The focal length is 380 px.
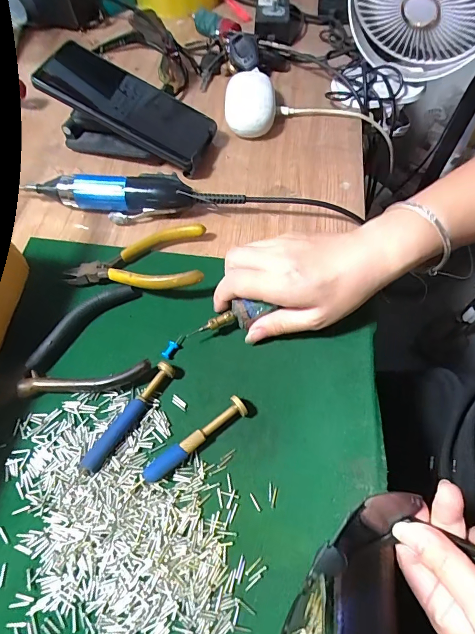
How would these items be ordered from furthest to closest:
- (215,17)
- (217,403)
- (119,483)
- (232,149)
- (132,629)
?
(215,17) → (232,149) → (217,403) → (119,483) → (132,629)

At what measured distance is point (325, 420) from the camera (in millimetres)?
267

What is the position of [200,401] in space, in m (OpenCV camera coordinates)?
(-0.027, 0.061, 0.277)

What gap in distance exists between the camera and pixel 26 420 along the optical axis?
27.1 cm

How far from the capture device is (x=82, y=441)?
0.262 meters

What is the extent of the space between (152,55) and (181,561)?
580 mm

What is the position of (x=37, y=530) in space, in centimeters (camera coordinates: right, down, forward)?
(-12.4, 13.2, 23.7)

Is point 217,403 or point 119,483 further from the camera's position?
point 217,403

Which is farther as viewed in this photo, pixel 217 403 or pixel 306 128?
pixel 306 128

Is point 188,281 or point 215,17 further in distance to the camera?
point 215,17

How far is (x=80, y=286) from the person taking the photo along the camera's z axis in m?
0.327

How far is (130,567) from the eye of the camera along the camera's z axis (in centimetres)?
22.5

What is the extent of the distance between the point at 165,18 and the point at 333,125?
13.64 inches

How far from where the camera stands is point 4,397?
10.82 inches

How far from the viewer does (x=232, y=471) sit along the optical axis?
25.3 centimetres

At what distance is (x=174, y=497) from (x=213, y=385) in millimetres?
79

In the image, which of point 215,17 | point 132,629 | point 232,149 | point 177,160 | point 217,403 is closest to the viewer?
point 132,629

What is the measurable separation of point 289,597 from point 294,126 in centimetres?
43.8

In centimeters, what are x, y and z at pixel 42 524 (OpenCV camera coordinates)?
(-12.2, 13.0, 23.8)

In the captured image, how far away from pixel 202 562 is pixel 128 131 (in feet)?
1.200

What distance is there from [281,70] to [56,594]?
582 mm

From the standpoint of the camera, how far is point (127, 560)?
0.744 ft

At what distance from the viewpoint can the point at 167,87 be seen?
0.444 metres
